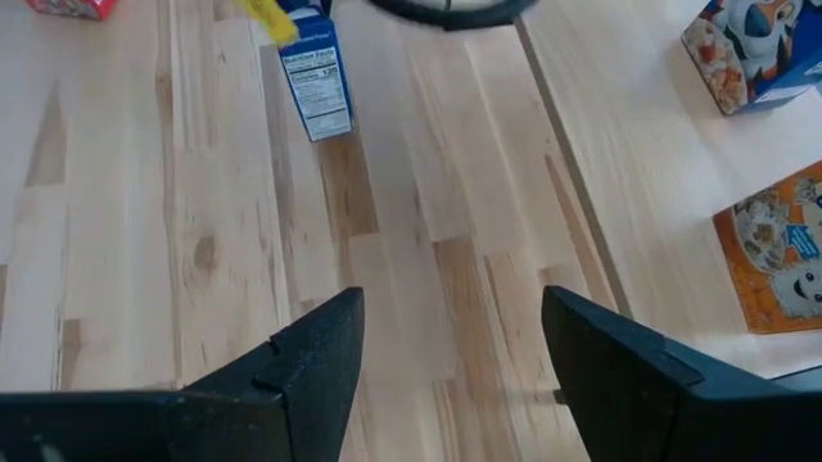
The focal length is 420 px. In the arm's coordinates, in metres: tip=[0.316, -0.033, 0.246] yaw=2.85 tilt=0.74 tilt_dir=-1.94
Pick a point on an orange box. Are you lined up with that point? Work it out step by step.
Orange box: pixel (768, 229)
Where the gripper would land if lowered vertically: (409, 368)
Error right in the picture ≈ 0.176 m
Error up in the picture ≈ 0.058 m
Picture right, in the arm's axes = (cos(yaw), sin(yaw)) = (cos(2.85), sin(2.85)) = (-0.958, 0.287)
Picture up, in the arm's axes = (-sin(yaw), cos(yaw)) = (-0.287, -0.958)
Move = error right × picture right + error up × picture up = 0.176 × (-0.958, 0.287) + 0.058 × (-0.287, -0.958) = (-0.185, -0.005) m
Target = tip + move = (0.316, -0.033) + (-0.185, -0.005) = (0.131, -0.038) m
Length of the move = √((-0.185)² + (-0.005)²) = 0.185 m
Lined up (within 0.02 m)? 0.185 ≥ 0.02, so no
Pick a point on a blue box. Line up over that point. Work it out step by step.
Blue box: pixel (752, 39)
Where the gripper would land if lowered vertically: (409, 368)
Error right in the picture ≈ 0.195 m
Error up in the picture ≈ 0.179 m
Picture right, in the arm's axes = (cos(yaw), sin(yaw)) = (cos(2.85), sin(2.85)) = (-0.958, 0.287)
Picture up, in the arm's axes = (-sin(yaw), cos(yaw)) = (-0.287, -0.958)
Move = error right × picture right + error up × picture up = 0.195 × (-0.958, 0.287) + 0.179 × (-0.287, -0.958) = (-0.238, -0.116) m
Target = tip + move = (0.316, -0.033) + (-0.238, -0.116) = (0.078, -0.149) m
Length of the move = √((-0.238)² + (-0.116)²) = 0.265 m
Lined up to begin with (within 0.02 m)? 0.265 ≥ 0.02, so no
